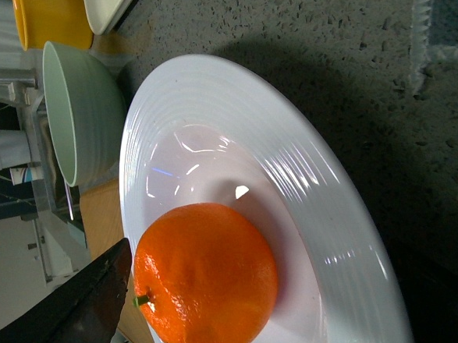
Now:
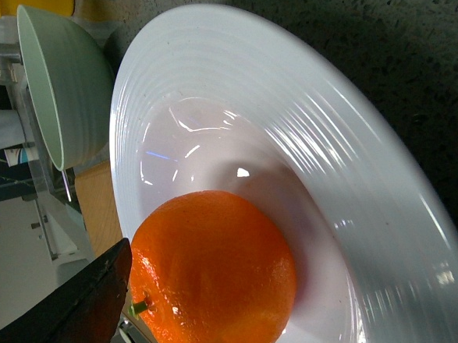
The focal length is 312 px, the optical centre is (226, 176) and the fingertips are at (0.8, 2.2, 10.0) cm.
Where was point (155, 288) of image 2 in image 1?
[157, 281]
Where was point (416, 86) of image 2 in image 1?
[364, 120]
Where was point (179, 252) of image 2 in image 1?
[179, 251]
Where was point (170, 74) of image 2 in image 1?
[177, 105]
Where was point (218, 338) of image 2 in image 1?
[208, 324]
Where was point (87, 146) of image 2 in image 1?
[98, 165]
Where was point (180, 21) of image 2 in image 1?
[188, 65]
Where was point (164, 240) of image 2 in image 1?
[166, 241]
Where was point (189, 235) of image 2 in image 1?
[187, 237]
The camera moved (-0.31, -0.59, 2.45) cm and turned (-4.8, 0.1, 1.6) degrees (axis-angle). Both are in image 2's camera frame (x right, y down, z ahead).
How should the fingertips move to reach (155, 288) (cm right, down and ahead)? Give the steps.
Same point in image 1: (157, 281)
Lens distortion: small
With the camera's turn undone = (157, 281) rotated by (4.8, -0.1, -1.6) degrees = (161, 254)
Disparity in y = 254 − 288 = -34 px
Pixels from centre = 254 − 176 = 78 px
Depth = (focal length × move down − pixels from centre × move ahead) ÷ disparity = (312 × (-0.59) − 78 × 2.45) ÷ (-34) = (-184.08 − 191.1) ÷ (-34) = -375.18 ÷ (-34) = 11.0 cm
Right of the camera = (x − centre x) × depth ÷ focal length = (155 − 226) × 11.0 ÷ 312 = -2.5 cm
Down from the camera = (y − centre y) × depth ÷ focal length = (288 − 176) × 11.0 ÷ 312 = 3.9 cm
Offset = (right, down, depth) − fingertips = (-2.5, 3.9, 11.0) − (0.8, 2.2, 10.0) = (-3.3, 1.7, 1.0) cm
If I closed now, would that point be between the fingertips? no
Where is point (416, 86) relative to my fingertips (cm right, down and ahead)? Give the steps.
Same point in image 1: (364, 120)
Lens distortion: small
With the camera's turn undone = (364, 120) rotated by (4.8, -0.1, -1.6) degrees = (364, 89)
Disparity in x = 364 − 416 = -52 px
Pixels from centre = 364 − 226 = 138 px
Depth = (focal length × move right − pixels from centre × move ahead) ÷ disparity = (312 × (-0.31) − 138 × 2.45) ÷ (-52) = (-96.72 − 338.1) ÷ (-52) = -434.82 ÷ (-52) = 8.4 cm
Right of the camera = (x − centre x) × depth ÷ focal length = (416 − 226) × 8.4 ÷ 312 = 5.1 cm
Down from the camera = (y − centre y) × depth ÷ focal length = (86 − 176) × 8.4 ÷ 312 = -2.4 cm
Offset = (right, down, depth) − fingertips = (5.1, -2.4, 8.4) − (0.8, 2.2, 10.0) = (4.3, -4.6, -1.6) cm
If I closed now, would that point be between the fingertips? no
